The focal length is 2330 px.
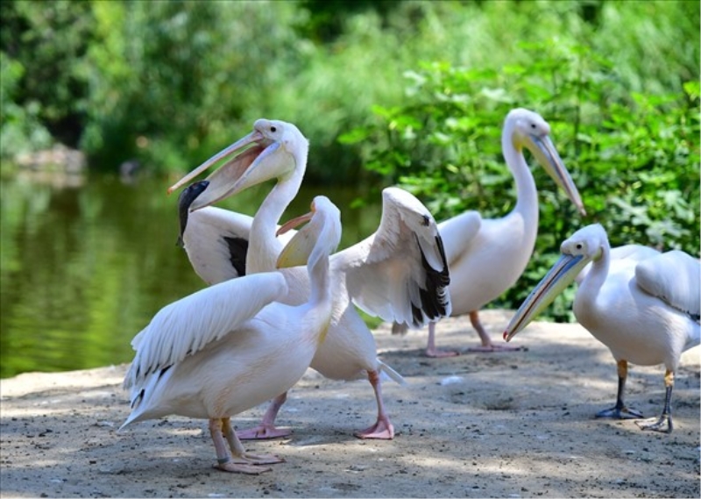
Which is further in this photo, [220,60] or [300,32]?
[300,32]

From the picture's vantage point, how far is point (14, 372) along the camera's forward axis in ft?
47.9

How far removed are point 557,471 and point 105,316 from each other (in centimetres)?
1076

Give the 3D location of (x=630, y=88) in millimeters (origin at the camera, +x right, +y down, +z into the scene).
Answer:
(3508, -2020, 29234)

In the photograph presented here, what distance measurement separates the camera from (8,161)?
1887 inches

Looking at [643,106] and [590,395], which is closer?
[590,395]

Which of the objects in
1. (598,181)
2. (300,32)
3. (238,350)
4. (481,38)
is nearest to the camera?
(238,350)

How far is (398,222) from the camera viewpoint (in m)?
9.15

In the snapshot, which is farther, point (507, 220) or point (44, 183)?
point (44, 183)

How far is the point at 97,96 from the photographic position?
161 ft

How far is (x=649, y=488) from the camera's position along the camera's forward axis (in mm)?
8023

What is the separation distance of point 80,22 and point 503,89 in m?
37.4

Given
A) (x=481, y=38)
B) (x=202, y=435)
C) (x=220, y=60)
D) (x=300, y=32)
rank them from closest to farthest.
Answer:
1. (x=202, y=435)
2. (x=481, y=38)
3. (x=220, y=60)
4. (x=300, y=32)

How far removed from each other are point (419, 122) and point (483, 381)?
19.0 feet

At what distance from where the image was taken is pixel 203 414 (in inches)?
313

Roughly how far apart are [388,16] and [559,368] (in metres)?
46.3

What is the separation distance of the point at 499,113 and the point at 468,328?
8.15 feet

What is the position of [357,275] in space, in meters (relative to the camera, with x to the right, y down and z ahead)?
(0.03, 0.11, 9.60)

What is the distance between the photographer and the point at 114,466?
8.11 meters

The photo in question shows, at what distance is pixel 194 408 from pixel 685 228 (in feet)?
27.7

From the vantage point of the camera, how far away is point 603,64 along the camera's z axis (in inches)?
672

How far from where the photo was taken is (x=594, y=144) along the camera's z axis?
16937 millimetres

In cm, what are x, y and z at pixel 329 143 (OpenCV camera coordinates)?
(-35, -179, 3937)
